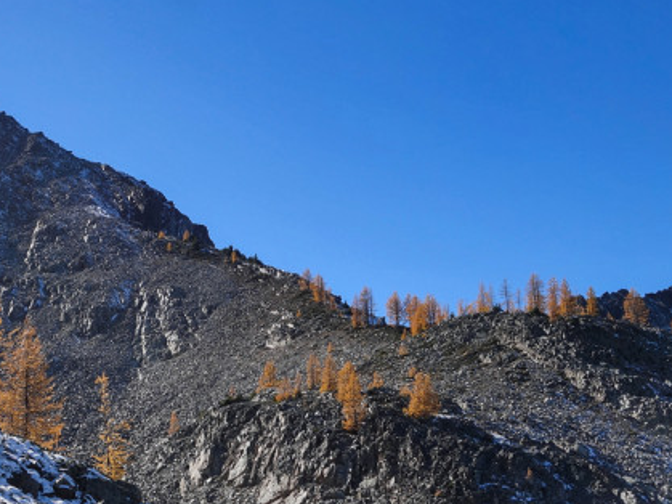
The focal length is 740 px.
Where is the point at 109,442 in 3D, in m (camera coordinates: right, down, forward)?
(-20.79, 17.39, 64.40)

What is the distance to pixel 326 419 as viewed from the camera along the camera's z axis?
51.7 meters

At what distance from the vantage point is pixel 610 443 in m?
50.4

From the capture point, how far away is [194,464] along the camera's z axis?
54.6 m

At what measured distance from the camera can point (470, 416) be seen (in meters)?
52.7

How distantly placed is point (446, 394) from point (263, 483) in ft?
54.3

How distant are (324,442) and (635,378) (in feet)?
81.4

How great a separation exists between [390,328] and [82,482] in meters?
58.5

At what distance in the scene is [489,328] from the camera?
69429 millimetres

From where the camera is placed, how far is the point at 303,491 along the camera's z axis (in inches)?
1845

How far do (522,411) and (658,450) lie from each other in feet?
28.0

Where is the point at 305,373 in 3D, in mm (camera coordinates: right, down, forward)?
(-3381, 11802, 71055)

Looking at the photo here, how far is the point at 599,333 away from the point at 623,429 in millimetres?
12916

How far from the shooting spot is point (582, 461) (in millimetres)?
45080

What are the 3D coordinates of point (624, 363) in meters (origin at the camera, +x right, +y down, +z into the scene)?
(21.74, 8.82, 60.85)

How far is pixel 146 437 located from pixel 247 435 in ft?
65.1

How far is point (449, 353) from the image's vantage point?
66.6m

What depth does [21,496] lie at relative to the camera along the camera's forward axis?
19.0 meters
